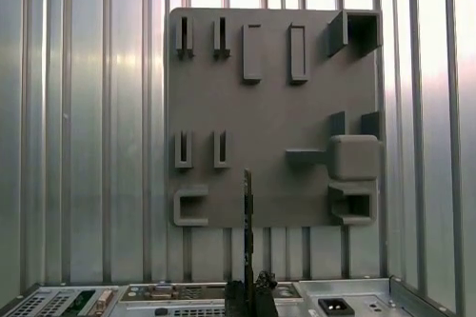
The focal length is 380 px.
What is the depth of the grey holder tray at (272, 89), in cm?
37.8
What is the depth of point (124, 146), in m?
0.373
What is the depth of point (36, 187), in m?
0.366
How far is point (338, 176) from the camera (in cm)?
23.6
